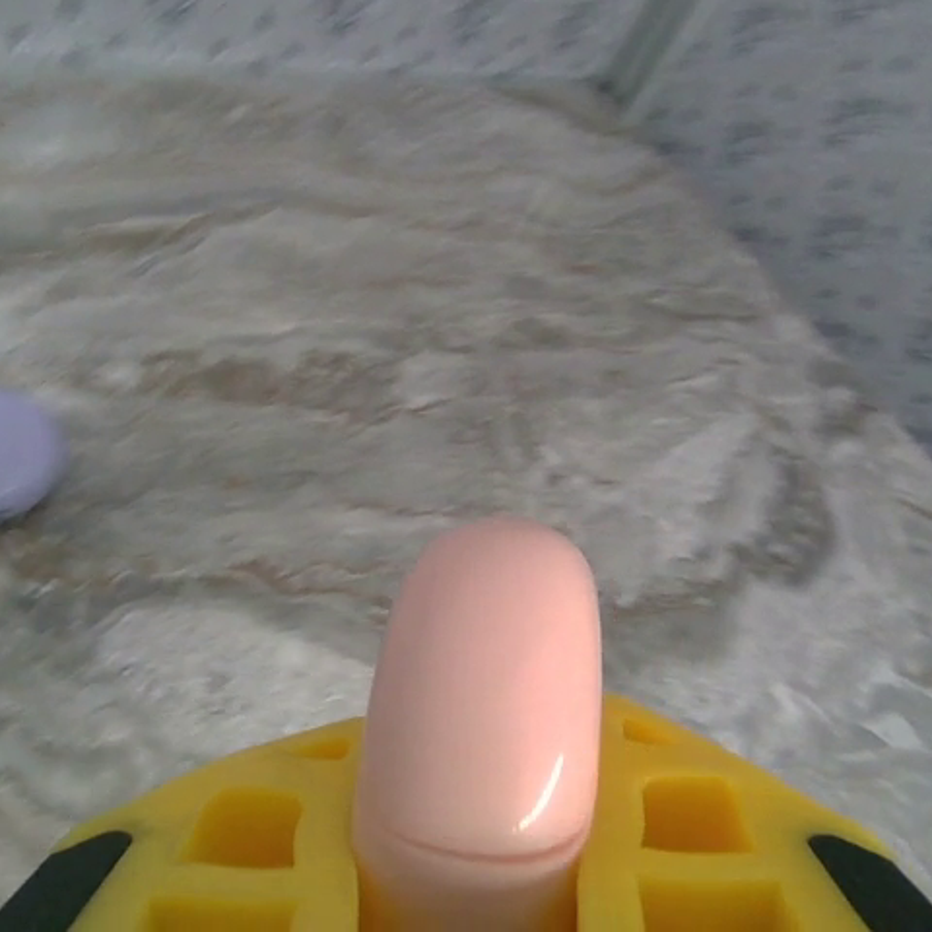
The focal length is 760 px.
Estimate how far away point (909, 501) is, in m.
0.510
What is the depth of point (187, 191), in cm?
39.1
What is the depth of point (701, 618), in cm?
37.1
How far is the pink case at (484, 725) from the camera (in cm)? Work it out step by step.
Real size ≈ 2.0 cm
Endpoints: (368, 714), (598, 737)
Apparent size = √((598 - 368)² + (737 - 714)²) = 231 px
Depth = focal length × real size / apparent size = 760 × 2.0 / 231 = 6.6 cm
